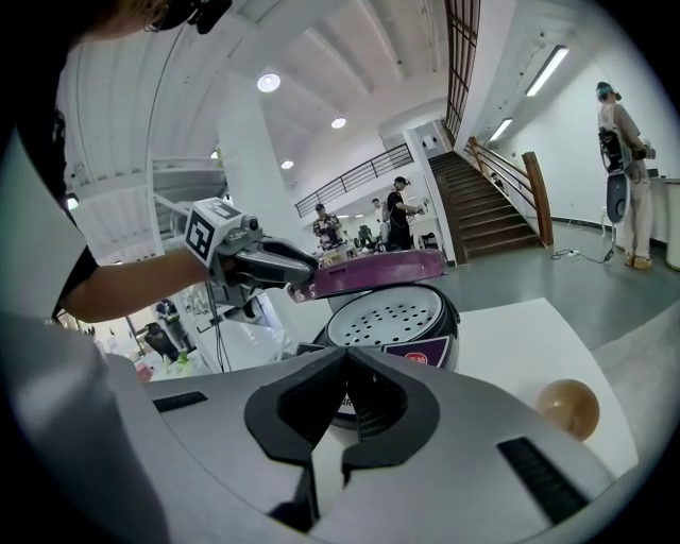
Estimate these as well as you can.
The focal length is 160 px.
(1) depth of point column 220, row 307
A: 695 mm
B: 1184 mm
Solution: A
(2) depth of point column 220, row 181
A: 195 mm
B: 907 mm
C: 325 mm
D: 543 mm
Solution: B
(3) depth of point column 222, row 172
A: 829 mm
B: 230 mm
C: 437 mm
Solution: A
